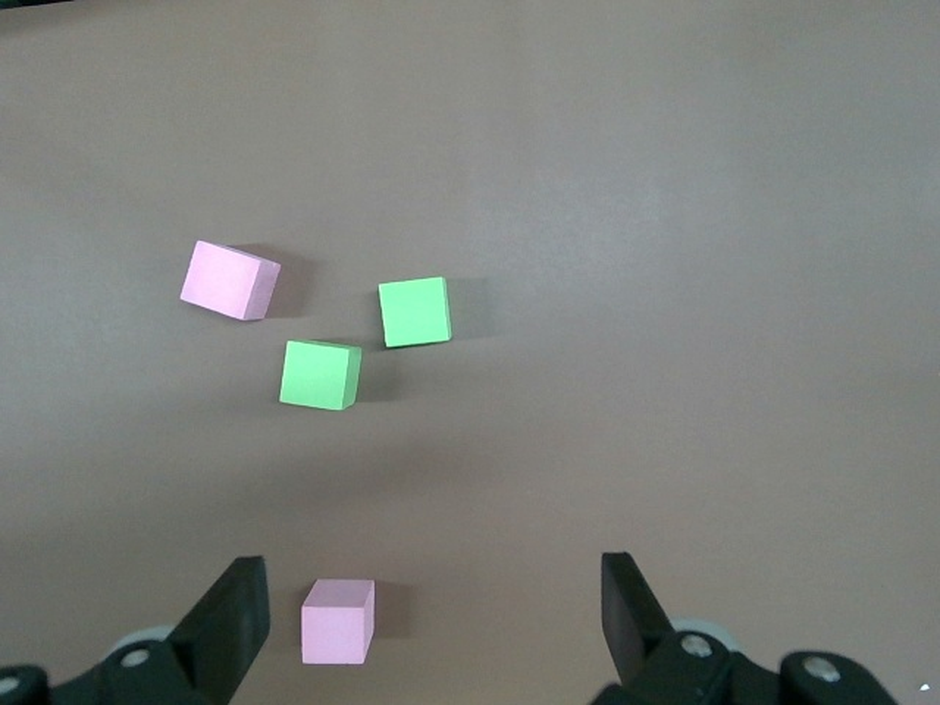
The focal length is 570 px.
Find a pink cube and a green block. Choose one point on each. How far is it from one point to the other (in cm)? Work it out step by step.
Pink cube: pixel (229, 282), depth ≈ 52.9 cm
Green block: pixel (320, 370), depth ≈ 53.5 cm
Difference across the image ≈ 11.8 cm
Depth difference = 53.5 - 52.9 = 0.6 cm
Straight-line distance = √(difference across the image² + depth difference²) = √(11.8² + 0.6²) = 11.8 cm
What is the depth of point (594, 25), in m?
0.56
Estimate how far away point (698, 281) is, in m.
0.58
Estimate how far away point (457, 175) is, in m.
0.58
